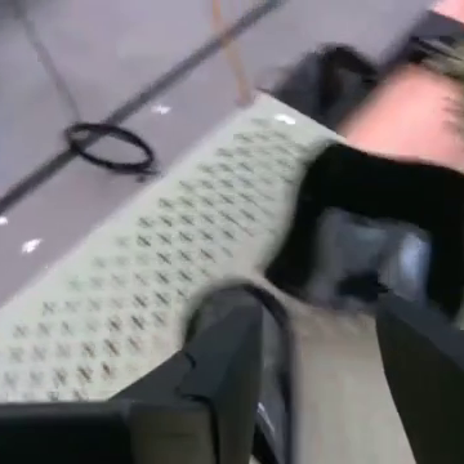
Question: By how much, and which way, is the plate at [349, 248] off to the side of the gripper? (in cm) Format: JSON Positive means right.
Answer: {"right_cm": 2.6}

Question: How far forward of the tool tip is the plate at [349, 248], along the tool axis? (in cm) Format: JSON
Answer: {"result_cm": 10.0}

